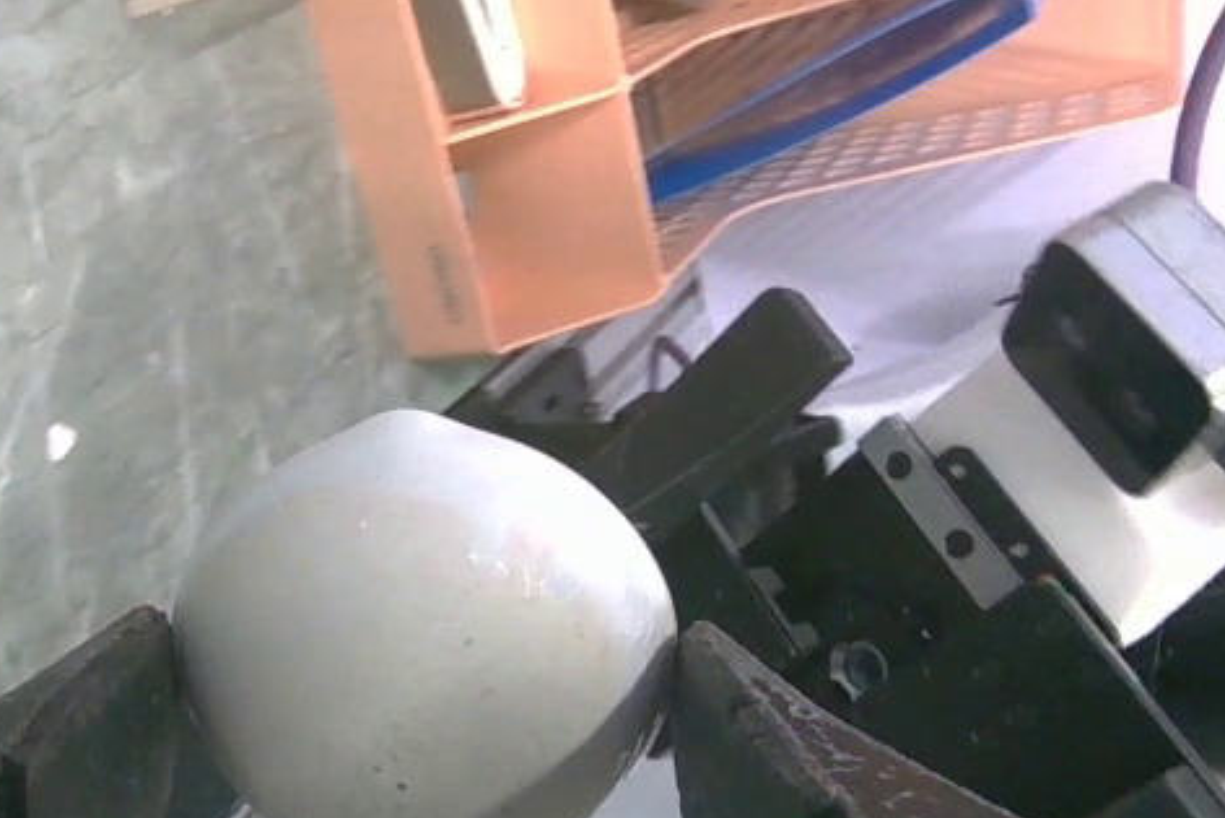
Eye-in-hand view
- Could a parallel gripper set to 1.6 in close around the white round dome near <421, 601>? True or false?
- false
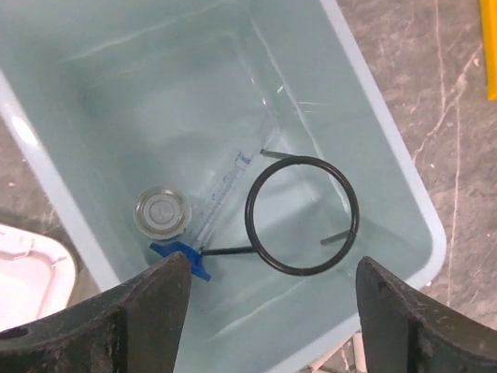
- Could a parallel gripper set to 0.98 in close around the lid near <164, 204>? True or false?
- false
